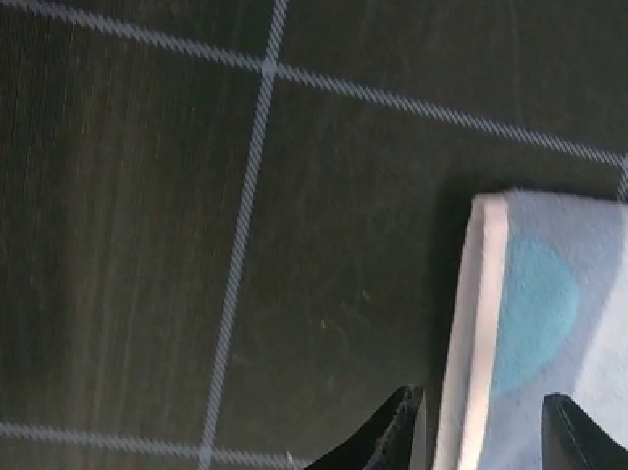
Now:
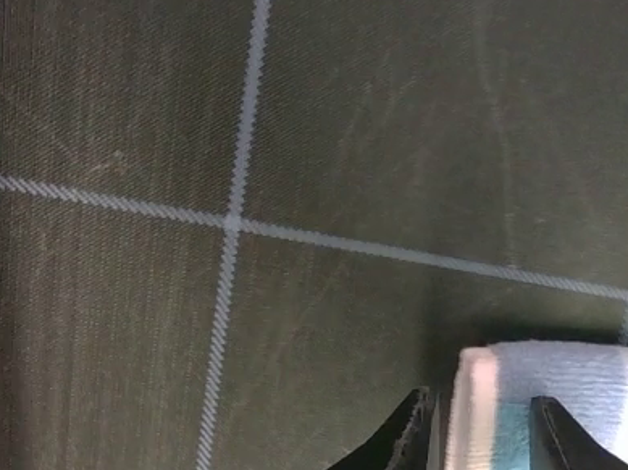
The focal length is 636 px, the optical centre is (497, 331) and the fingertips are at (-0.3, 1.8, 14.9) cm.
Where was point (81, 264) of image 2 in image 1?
[131, 93]
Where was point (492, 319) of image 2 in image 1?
[501, 172]
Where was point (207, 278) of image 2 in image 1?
[244, 117]
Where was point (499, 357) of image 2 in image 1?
[509, 209]
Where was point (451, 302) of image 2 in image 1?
[464, 154]
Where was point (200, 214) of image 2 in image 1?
[241, 56]
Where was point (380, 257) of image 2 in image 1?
[400, 108]
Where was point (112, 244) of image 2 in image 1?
[159, 79]
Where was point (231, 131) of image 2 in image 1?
out of view
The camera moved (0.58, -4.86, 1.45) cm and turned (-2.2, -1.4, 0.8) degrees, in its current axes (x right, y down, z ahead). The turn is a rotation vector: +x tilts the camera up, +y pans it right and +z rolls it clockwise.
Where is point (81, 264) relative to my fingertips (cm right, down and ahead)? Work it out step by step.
In image 1: (131, 93)
Lens distortion: small
Without the rotation = (131, 93) rotated by (2.2, 1.4, -0.8) degrees = (143, 73)
Shift in y = 73 - 264 = -191 px
Pixels from centre = 73 - 331 = -258 px
Depth = (focal length * move down - pixels from centre * move ahead) / shift = (636 * (-4.86) - (-258) * 1.45) / (-191) = (-3090.96 - (-374.1)) / (-191) = -2716.86 / (-191) = 14.2 cm
Right of the camera = (x - centre x) * depth / focal length = (81 - 497) * 14.2 / 636 = -9.3 cm
Down from the camera = (y - centre y) * depth / focal length = (264 - 331) * 14.2 / 636 = -1.5 cm
Offset = (right, down, depth) - fingertips = (-9.3, -1.5, 14.2) - (-0.3, 1.8, 14.9) = (-9.0, -3.3, -0.7) cm
Between the fingers? no
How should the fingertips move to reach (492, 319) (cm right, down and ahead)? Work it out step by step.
In image 1: (501, 172)
Lens distortion: small
Without the rotation = (501, 172) rotated by (2.2, 1.4, -0.8) degrees = (514, 146)
Shift in y = 146 - 319 = -173 px
Pixels from centre = 146 - 331 = -185 px
Depth = (focal length * move down - pixels from centre * move ahead) / shift = (636 * (-4.86) - (-185) * 1.45) / (-173) = (-3090.96 - (-268.25)) / (-173) = -2822.71 / (-173) = 16.3 cm
Right of the camera = (x - centre x) * depth / focal length = (492 - 497) * 16.3 / 636 = -0.1 cm
Down from the camera = (y - centre y) * depth / focal length = (319 - 331) * 16.3 / 636 = -0.3 cm
Offset = (right, down, depth) - fingertips = (-0.1, -0.3, 16.3) - (-0.3, 1.8, 14.9) = (0.2, -2.1, 1.4) cm
Between the fingers? no
